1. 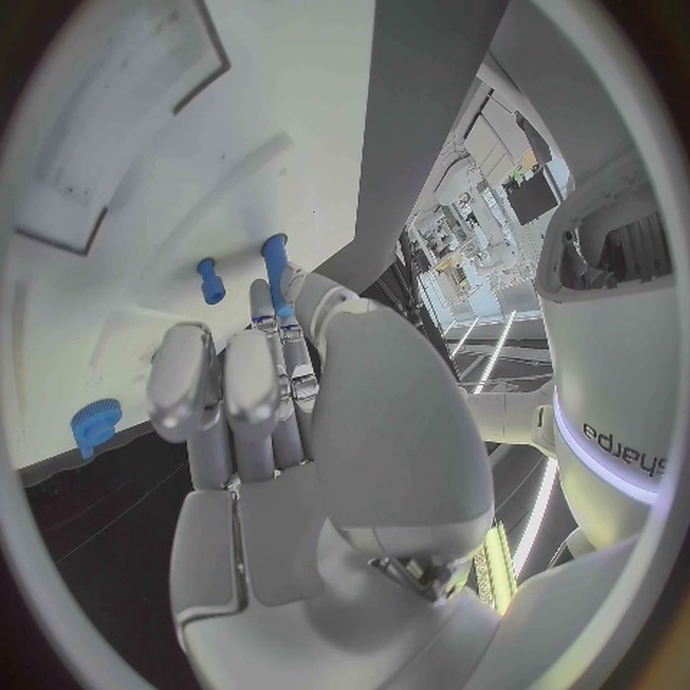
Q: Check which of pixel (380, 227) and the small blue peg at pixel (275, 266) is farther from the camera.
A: pixel (380, 227)
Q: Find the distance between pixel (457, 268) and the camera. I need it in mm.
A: 2940 millimeters
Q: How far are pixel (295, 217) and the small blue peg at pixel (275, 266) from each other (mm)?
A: 35 millimeters
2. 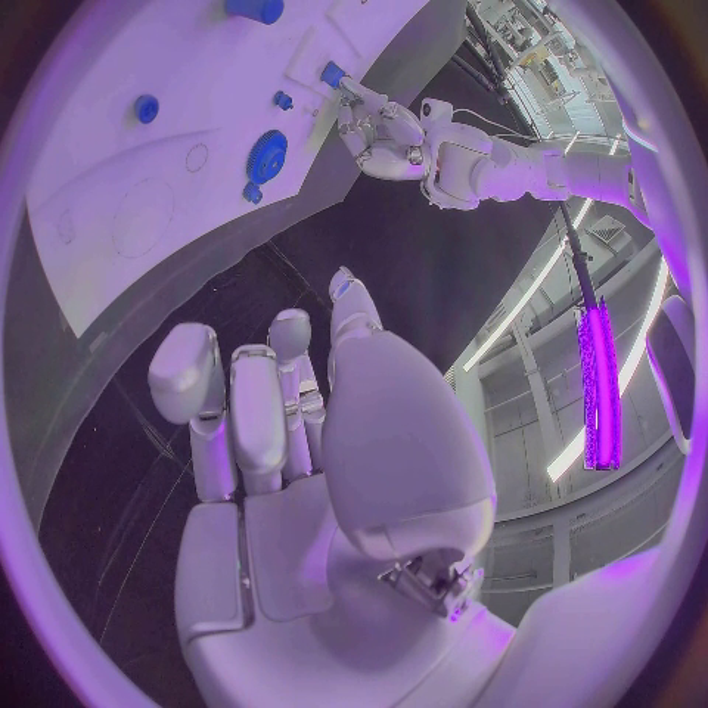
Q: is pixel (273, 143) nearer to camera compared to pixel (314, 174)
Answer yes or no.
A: yes
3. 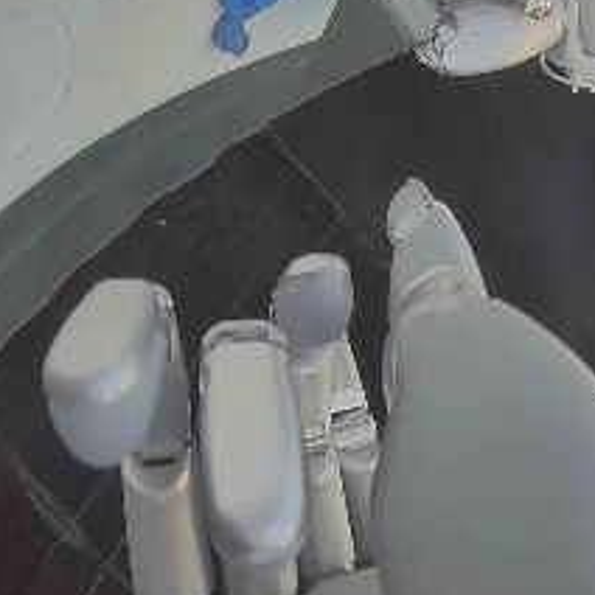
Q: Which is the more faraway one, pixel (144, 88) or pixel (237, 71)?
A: pixel (237, 71)
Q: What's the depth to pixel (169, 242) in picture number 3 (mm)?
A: 786 millimeters
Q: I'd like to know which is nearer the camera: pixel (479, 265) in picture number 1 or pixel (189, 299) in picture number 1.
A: pixel (189, 299) in picture number 1
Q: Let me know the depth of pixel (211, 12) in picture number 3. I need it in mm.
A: 231 millimeters
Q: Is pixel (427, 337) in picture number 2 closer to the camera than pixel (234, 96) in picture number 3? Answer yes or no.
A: no
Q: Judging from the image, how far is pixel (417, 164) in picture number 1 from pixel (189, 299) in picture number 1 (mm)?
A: 245 millimeters
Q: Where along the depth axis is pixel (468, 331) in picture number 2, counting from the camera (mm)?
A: 1046 millimeters
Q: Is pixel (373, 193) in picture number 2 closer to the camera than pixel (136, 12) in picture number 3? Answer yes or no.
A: no
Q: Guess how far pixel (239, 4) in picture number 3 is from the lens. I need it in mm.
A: 224 millimeters
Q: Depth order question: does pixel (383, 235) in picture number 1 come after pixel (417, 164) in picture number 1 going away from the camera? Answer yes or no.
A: yes
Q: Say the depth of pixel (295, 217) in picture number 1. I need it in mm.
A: 131 millimeters
